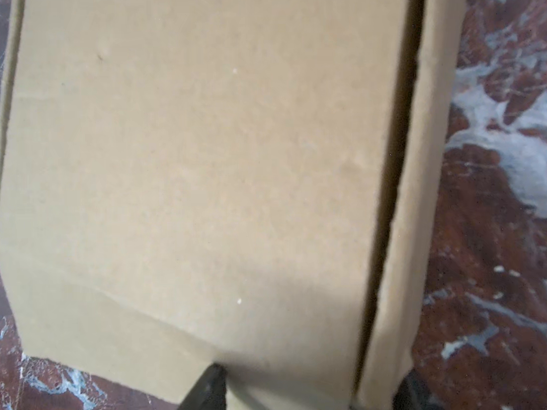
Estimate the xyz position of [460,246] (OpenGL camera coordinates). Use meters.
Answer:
(0.057, -0.012, -0.097)

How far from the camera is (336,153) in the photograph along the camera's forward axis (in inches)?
2.77

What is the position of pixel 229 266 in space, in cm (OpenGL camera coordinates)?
(-1.0, -1.4, -8.4)

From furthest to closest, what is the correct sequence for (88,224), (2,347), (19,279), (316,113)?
(2,347) → (19,279) → (88,224) → (316,113)

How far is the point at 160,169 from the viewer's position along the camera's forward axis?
9.4 centimetres

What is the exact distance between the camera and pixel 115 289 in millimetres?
104

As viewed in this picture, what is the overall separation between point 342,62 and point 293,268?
0.044 metres

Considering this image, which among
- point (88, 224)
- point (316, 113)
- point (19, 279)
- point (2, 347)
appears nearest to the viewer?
point (316, 113)

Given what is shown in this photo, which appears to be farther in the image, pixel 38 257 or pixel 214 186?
pixel 38 257

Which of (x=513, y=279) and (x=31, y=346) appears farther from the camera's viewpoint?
(x=31, y=346)

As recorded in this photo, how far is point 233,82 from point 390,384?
0.241ft

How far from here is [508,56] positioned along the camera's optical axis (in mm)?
89

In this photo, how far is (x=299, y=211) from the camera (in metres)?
0.075

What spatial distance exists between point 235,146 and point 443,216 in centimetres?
6.6

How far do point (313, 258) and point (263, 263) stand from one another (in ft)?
0.041

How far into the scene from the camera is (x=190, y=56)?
8.8 cm

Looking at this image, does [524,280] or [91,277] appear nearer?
[524,280]

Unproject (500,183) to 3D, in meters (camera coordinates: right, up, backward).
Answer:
(0.066, 0.006, -0.091)

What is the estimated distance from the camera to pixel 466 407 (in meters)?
0.097

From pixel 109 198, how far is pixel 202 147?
0.036m

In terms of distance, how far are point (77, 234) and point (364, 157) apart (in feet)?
0.303

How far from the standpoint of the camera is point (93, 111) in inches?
4.22

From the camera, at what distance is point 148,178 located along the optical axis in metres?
0.096
